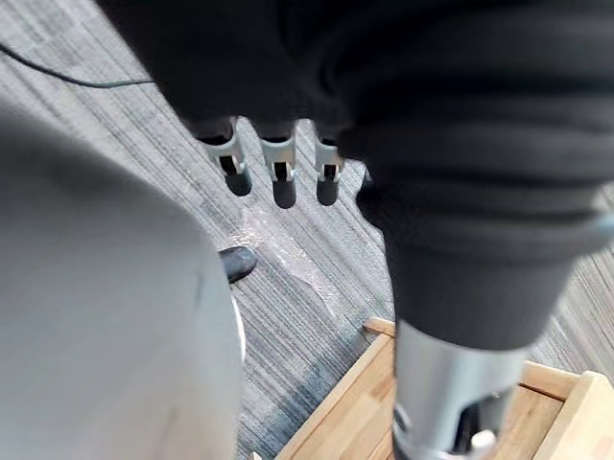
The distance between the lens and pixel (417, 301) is 0.06 m.
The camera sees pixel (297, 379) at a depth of 0.58 m.
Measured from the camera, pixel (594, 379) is 0.29 m away.
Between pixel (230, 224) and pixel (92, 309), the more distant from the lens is pixel (230, 224).
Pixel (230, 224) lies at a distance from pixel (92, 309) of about 0.47 m.
